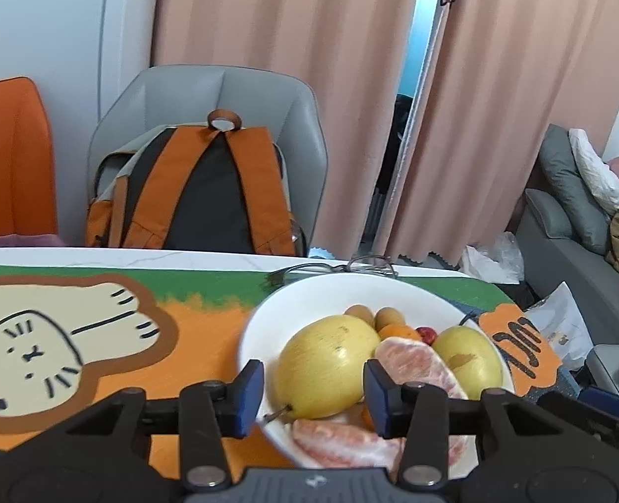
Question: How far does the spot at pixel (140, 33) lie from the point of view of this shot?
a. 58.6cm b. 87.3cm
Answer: b

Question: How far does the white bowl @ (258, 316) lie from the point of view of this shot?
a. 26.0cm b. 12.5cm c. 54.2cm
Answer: a

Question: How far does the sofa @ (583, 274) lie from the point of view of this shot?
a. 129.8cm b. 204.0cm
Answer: a

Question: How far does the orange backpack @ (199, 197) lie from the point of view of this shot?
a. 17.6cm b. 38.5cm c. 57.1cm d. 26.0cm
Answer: c

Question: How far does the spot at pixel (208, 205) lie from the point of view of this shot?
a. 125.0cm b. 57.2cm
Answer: b

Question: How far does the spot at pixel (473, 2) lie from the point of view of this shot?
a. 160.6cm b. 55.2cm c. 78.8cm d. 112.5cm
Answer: d

